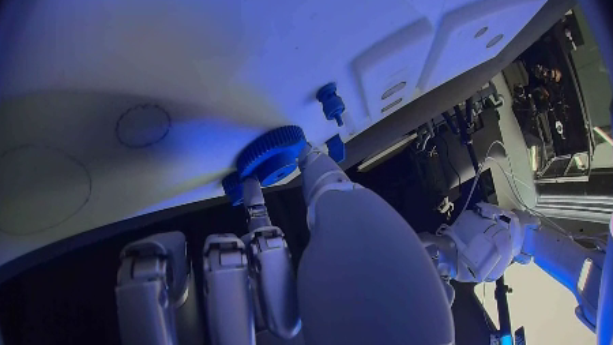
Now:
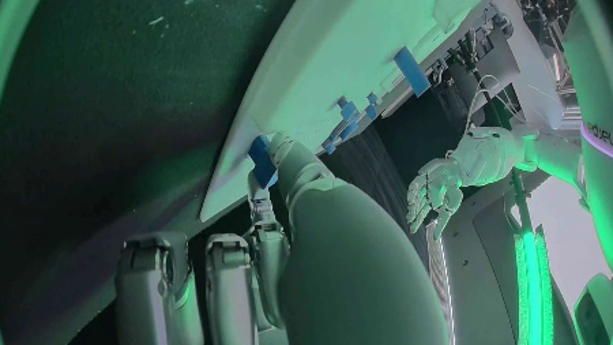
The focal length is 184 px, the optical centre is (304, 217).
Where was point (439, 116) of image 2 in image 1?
[414, 185]
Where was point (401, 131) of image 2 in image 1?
[373, 191]
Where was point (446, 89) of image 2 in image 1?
[425, 159]
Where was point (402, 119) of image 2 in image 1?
[377, 179]
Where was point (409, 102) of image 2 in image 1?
[386, 164]
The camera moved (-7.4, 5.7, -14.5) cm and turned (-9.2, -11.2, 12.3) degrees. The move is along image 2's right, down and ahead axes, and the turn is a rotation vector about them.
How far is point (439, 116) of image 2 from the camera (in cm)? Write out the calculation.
Same point in image 1: (414, 185)
Lens distortion: too large to triangulate
Depth by eye ≈ 193.5 cm
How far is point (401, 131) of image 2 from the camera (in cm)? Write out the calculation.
Same point in image 1: (373, 191)
Lens distortion: too large to triangulate
Depth by eye ≈ 230.3 cm
